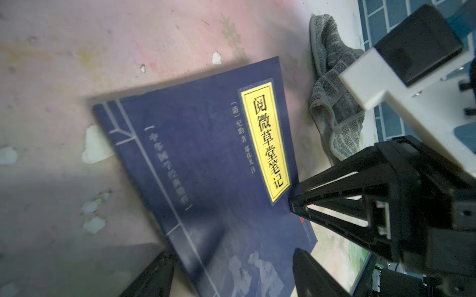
Query: In the direction the gripper is pointing, how far off is the yellow title label near (256, 97)? Reply in plain English.
Result: The approach-axis offset between the TCP and the yellow title label near (256, 97) is 7.8 cm.
Query: What is the forward (approach-axis) distance from the jaw tips to the grey striped cloth near (334, 98)? Reply in plain English.
Result: The forward offset of the grey striped cloth near (334, 98) from the gripper's fingertips along the gripper's pointing direction is 16.1 cm.
Query: Along the line the hand is pointing, how far ahead of the fingertips does the book near (200, 136) lie? Reply in plain English.
Result: In the gripper's forward direction, the gap from the tips to the book near (200, 136) measures 3.6 cm.
Query: For this frame, decide whether the end effector is aligned with the book near (200, 136) to within 2.7 cm. Write 1 for yes and 0 for no.
Result: 0
Query: For the yellow title label near (256, 97), what's the left/right correction for the gripper? Reply in plain English.
Result: The left/right displacement of the yellow title label near (256, 97) relative to the tool tip is 1.9 cm right.
Query: For the fingers to point straight at the grey striped cloth near (334, 98), how much horizontal and vertical travel is needed? Reply in plain English.
Result: To center the grey striped cloth near (334, 98) on the tool axis, the gripper moves 13.1 cm right and 5.6 cm up.
Query: In the wrist-mounted camera's frame, is an up or a down shift needed to point at the yellow title label near (256, 97)? Reply in plain English.
Result: In the gripper's camera frame, the direction toward the yellow title label near (256, 97) is up.
